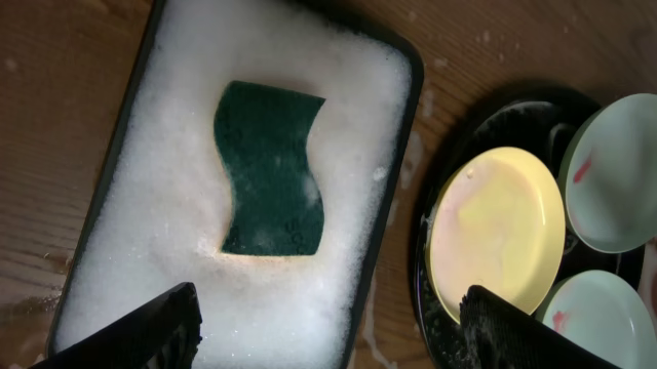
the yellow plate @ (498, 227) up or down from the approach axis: Down.
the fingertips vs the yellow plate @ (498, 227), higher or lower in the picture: Lower.
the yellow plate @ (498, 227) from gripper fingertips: 0.305m.
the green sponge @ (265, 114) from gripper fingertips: 0.155m.
